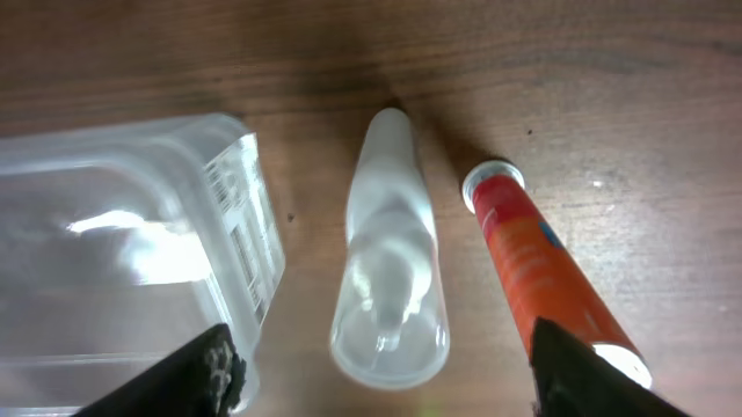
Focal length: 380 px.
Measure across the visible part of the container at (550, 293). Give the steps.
True size ≈ 2.8 cm
Edge pixels: (511, 310), (578, 266)
Size in pixels = √((578 − 511)² + (310 − 266)²) = 80 px
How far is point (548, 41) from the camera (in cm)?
18.5
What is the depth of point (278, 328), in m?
0.29
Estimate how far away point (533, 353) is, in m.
0.09
